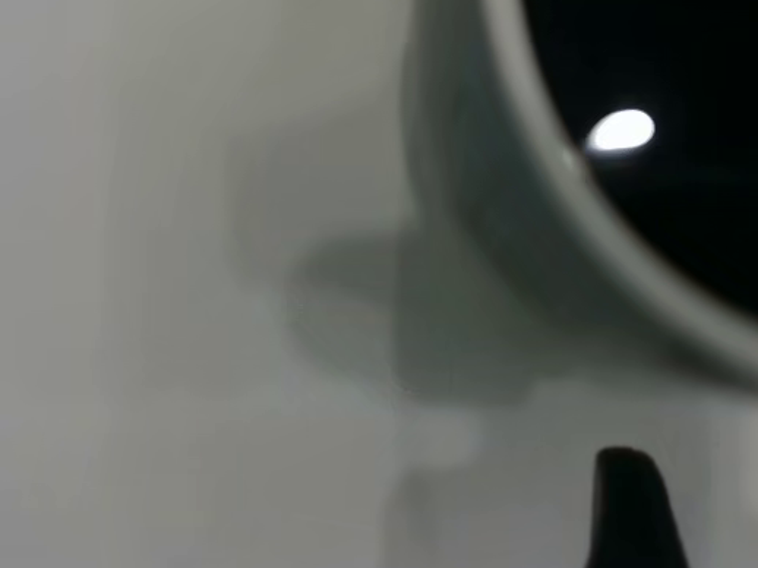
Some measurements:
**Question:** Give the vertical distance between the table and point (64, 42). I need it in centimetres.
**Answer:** About 0.0 cm

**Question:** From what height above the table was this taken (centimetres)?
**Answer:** About 17.9 cm

